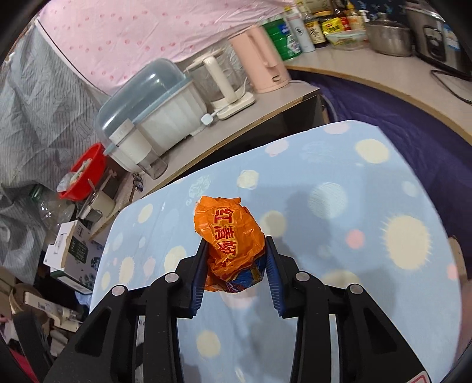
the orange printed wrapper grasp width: 0.033m
